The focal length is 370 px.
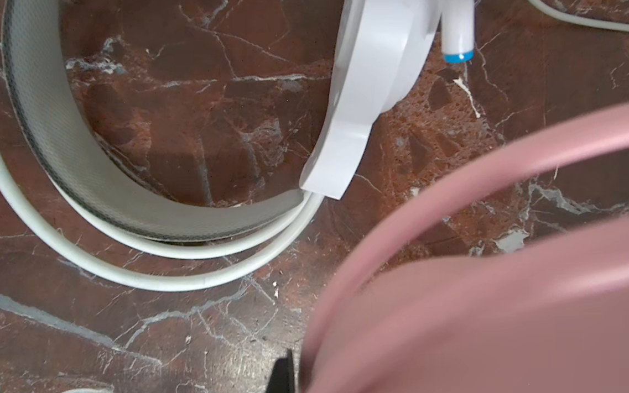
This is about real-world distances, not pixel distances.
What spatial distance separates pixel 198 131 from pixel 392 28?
13.1 cm

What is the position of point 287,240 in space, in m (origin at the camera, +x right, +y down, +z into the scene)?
(-0.014, 0.019, 0.182)

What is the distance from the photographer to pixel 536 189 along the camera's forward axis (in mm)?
244

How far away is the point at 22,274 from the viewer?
8.39 inches

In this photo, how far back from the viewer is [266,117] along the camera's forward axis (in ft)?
0.713

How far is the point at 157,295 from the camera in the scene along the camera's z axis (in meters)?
0.224

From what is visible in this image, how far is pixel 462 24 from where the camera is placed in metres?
0.117

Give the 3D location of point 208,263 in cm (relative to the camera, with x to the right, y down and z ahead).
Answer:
(-6.5, 3.7, 22.5)

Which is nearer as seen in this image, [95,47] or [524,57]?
[95,47]

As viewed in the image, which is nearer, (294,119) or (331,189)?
(331,189)

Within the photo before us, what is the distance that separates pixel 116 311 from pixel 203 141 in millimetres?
109

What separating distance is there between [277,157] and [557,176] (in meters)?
0.179

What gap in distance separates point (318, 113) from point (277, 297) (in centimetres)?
10.8

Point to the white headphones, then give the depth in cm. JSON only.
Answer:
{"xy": [384, 27], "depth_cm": 12.4}

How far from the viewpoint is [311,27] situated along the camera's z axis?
213mm

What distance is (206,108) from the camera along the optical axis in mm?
212

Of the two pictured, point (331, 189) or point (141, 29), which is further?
point (141, 29)

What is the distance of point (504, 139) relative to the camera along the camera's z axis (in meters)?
0.237
